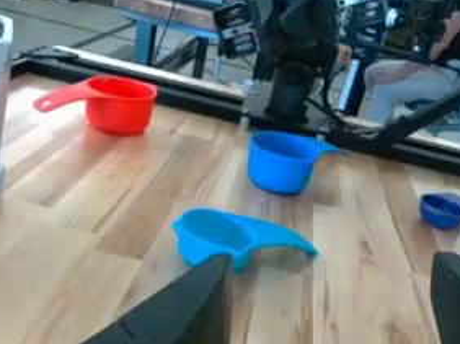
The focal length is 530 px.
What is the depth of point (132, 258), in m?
0.401
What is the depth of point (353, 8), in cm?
55.4
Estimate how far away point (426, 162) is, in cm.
77.3
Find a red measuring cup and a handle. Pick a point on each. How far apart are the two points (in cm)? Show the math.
Red measuring cup: at (121, 98), depth ≈ 59.4 cm
Handle: at (79, 92), depth ≈ 58.4 cm
Gap across the image ≈ 4.4 cm
Depth gap = 59.4 - 58.4 = 1.0 cm
Straight-line distance = √(gap across the image² + depth gap²) = √(4.4² + 1.0²) = 4.5 cm
